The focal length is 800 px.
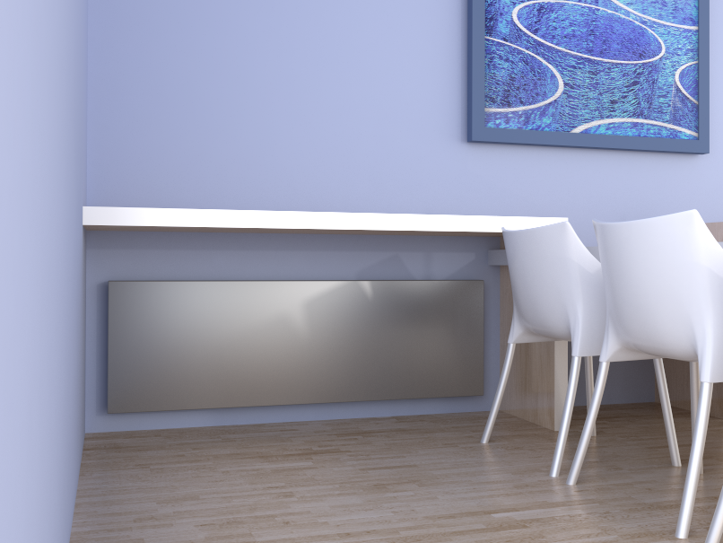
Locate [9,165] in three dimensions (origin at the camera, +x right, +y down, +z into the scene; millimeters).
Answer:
(-314, -94, 704)

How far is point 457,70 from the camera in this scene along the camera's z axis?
3512 mm

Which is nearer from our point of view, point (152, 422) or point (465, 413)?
point (152, 422)

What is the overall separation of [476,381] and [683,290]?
1.54 m

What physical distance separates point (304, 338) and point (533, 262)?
1038mm

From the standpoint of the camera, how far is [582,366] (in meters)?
3.72

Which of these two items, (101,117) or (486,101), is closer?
(101,117)

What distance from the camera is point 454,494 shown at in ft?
7.47

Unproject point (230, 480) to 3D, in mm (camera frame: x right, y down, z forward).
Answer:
(-396, 629, 2402)

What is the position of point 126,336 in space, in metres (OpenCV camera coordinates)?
(-0.90, 0.25, 3.02)

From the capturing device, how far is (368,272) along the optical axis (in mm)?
3396

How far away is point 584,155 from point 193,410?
2100 millimetres

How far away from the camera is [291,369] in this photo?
3.22 meters

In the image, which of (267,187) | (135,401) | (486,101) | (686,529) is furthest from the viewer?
(486,101)

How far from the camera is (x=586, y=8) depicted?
3.63 m

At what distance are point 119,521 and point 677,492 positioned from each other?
1.55 m

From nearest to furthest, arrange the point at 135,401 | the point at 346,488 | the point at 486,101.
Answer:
1. the point at 346,488
2. the point at 135,401
3. the point at 486,101

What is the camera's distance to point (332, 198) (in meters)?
3.34

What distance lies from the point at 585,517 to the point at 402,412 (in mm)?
1430

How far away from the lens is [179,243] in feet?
10.4

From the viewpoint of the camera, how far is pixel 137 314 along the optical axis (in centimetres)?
303

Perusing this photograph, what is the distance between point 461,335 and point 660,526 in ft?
4.96
